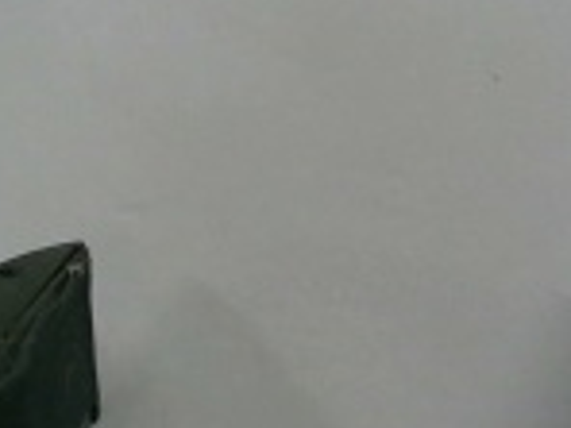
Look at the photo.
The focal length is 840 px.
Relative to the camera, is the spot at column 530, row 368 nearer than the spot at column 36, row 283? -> no
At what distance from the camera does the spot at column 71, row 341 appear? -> 0.084 m
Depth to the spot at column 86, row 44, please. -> 0.139 m
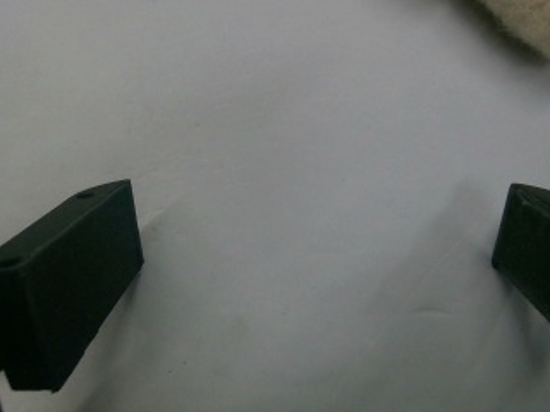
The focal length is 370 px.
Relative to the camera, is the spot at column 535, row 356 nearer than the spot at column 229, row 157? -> yes
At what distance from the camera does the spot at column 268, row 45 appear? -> 0.130 m
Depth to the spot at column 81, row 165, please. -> 0.111 m
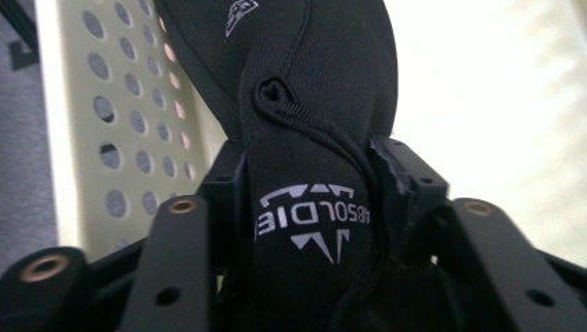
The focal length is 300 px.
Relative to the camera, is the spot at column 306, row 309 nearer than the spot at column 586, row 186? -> yes
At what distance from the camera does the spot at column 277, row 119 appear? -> 0.080 m
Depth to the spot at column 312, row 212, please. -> 0.073 m
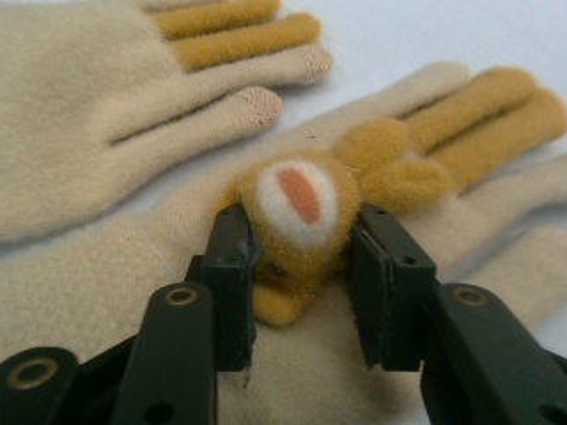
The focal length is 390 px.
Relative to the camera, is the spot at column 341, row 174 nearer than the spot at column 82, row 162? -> yes
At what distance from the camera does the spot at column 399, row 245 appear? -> 0.079 m
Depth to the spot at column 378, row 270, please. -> 0.076 m
